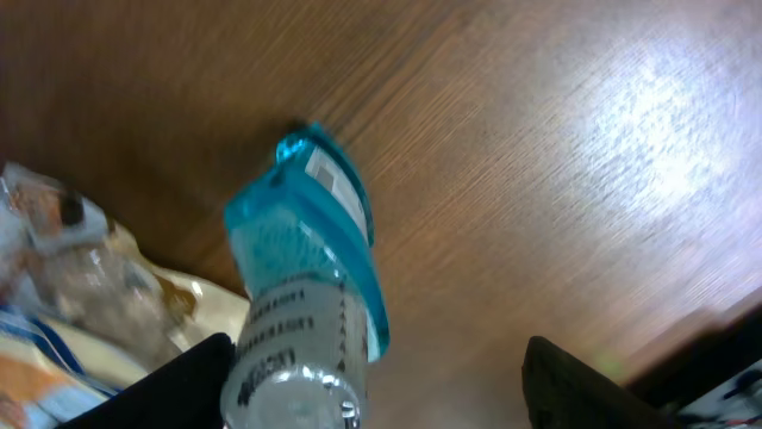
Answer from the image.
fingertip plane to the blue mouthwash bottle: 1.2 inches
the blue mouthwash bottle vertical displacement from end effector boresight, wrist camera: 0.9 inches up
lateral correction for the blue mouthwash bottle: left
